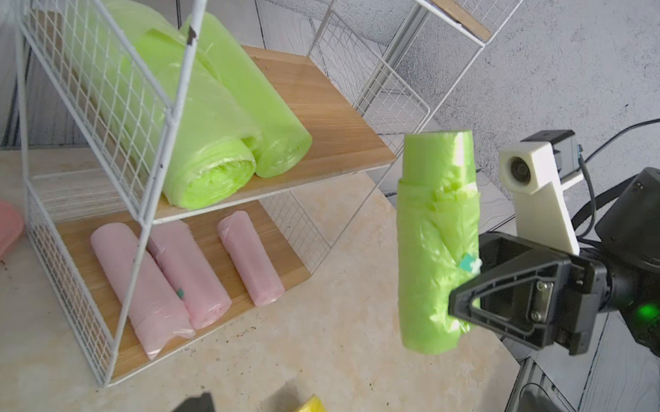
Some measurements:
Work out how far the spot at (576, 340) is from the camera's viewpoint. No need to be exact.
roughly 21cm
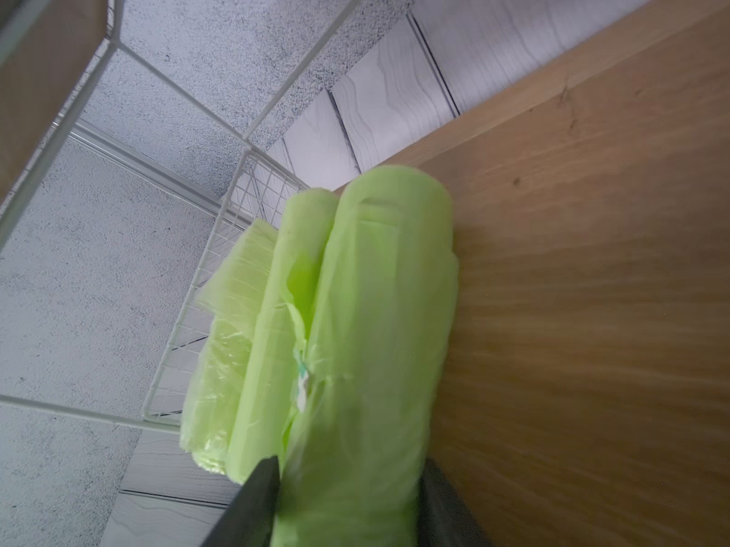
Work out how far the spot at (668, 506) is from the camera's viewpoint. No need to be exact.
roughly 7cm
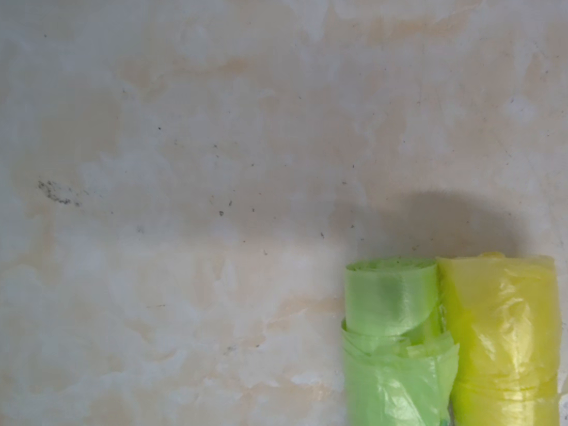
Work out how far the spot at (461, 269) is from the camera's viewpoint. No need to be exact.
roughly 14cm
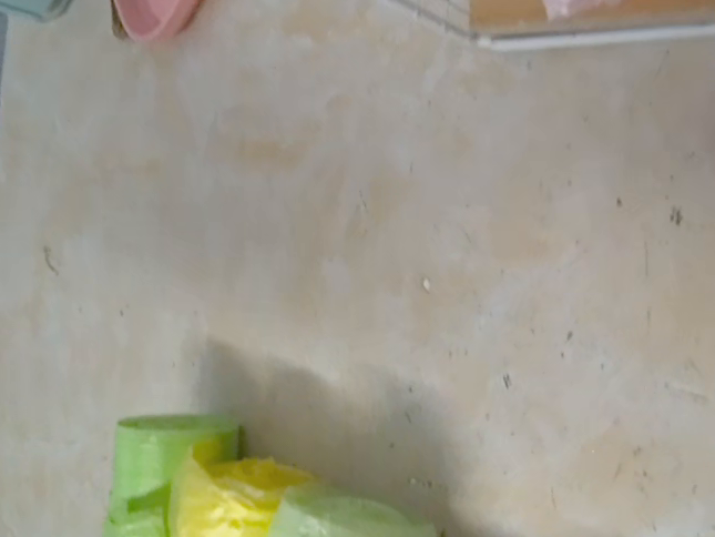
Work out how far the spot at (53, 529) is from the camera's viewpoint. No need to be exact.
roughly 47cm
